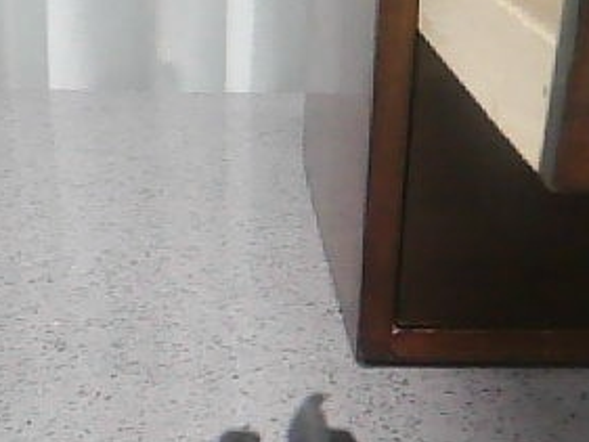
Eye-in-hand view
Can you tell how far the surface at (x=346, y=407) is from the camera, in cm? 32.5 cm
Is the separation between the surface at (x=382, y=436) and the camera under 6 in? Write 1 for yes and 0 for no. 0
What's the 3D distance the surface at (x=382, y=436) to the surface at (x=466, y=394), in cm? 4.1 cm
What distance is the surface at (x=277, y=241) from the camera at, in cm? 46.7 cm
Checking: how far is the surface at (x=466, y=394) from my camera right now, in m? 0.335 m
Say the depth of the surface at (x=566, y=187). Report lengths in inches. 7.2 in
